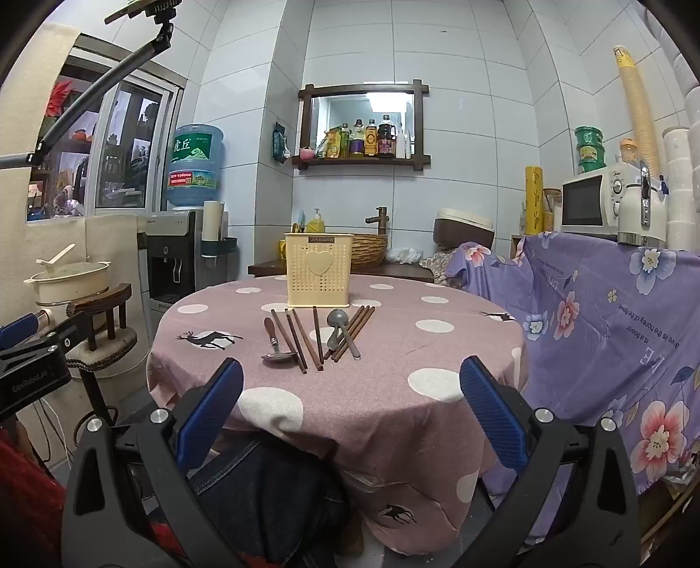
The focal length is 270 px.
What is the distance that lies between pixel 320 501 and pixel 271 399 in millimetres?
150

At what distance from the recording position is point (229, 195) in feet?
3.859

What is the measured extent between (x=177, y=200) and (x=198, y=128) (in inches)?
13.43

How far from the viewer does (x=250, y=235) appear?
3.904ft

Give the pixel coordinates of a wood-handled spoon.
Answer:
[277, 350]

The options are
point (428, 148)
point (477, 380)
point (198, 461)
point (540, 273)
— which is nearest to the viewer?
point (198, 461)

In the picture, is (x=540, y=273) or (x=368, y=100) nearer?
(x=540, y=273)

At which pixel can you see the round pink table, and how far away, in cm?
[372, 393], 26.3 cm

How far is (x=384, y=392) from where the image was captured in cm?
26.5

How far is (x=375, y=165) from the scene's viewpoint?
4.613 feet

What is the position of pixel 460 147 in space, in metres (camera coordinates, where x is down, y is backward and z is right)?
(-0.762, -1.285, 0.614)

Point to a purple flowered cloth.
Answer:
[613, 315]

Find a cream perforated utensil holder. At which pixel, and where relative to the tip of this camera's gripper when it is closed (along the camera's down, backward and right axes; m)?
[318, 275], offset (-0.052, -0.427, -0.067)

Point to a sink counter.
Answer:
(403, 272)

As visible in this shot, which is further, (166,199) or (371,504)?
(166,199)

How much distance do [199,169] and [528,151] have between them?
175.1cm

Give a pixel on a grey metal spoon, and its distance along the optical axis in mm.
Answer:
(341, 326), 438 mm

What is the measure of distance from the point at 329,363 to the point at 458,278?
0.752m

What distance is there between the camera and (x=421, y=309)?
1.917 ft

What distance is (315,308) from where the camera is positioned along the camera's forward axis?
53.7 cm

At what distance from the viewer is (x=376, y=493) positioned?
0.910ft

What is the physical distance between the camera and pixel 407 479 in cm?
27.2

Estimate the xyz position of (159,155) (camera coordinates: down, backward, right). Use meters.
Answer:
(-0.658, -1.013, -0.989)
